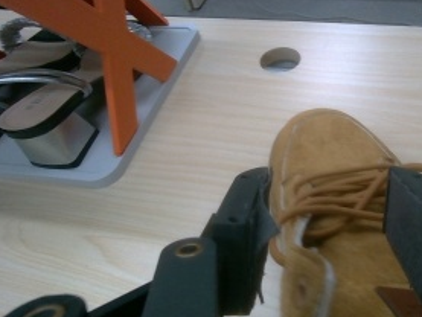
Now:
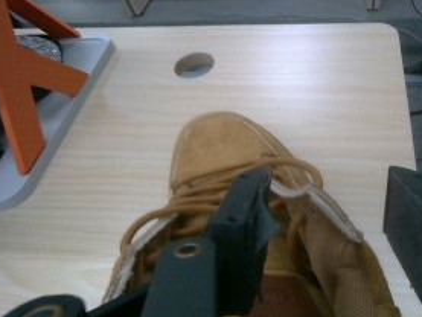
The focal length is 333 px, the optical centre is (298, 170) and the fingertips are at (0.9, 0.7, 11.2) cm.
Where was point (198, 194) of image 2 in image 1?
[323, 194]
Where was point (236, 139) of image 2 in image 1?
[350, 139]
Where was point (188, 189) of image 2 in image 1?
[312, 188]
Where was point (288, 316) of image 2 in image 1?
out of view
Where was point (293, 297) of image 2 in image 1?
out of view
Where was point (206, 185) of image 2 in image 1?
[331, 185]
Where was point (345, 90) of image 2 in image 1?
out of view
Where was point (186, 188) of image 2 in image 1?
[310, 187]
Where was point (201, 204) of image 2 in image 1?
[333, 206]
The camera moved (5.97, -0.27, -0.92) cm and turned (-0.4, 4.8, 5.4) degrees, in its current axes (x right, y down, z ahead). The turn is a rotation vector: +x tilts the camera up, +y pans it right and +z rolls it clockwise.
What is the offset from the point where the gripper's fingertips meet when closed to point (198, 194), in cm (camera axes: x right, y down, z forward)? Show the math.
Same point in image 1: (323, 194)
Lens distortion: small
With the camera's turn undone = (323, 194) rotated by (0.4, -4.8, -5.4) degrees = (297, 190)
Parallax in x = 297 - 198 = 99 px
Pixels from centre = 297 - 298 = -1 px
Depth = (focal length · move right - pixels from centre · move ahead) / parallax = (333 · 5.97 - (-1) · (-0.92)) / 99 = (1988.01 - 0.92) / 99 = 1987.09 / 99 = 20.1 cm
Right of the camera = (x - centre x) · depth / focal length = (198 - 298) · 20.1 / 333 = -6.0 cm
Down from the camera = (y - centre y) · depth / focal length = (194 - 170) · 20.1 / 333 = 1.4 cm
Offset = (right, down, depth) - fingertips = (-6.0, 1.4, 20.1) - (0.9, 0.7, 11.2) = (-6.9, 0.7, 8.9) cm
Between the fingers? no
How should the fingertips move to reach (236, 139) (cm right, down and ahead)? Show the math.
Same point in image 1: (350, 139)
Lens distortion: small
With the camera's turn undone = (350, 139) rotated by (0.4, -4.8, -5.4) degrees = (319, 134)
Parallax in x = 319 - 236 = 83 px
Pixels from centre = 319 - 298 = 21 px
Depth = (focal length · move right - pixels from centre · move ahead) / parallax = (333 · 5.97 - 21 · (-0.92)) / 83 = (1988.01 - (-19.32)) / 83 = 2007.33 / 83 = 24.2 cm
Right of the camera = (x - centre x) · depth / focal length = (236 - 298) · 24.2 / 333 = -4.5 cm
Down from the camera = (y - centre y) · depth / focal length = (139 - 170) · 24.2 / 333 = -2.3 cm
Offset = (right, down, depth) - fingertips = (-4.5, -2.3, 24.2) - (0.9, 0.7, 11.2) = (-5.4, -3.0, 13.0) cm
Between the fingers? no
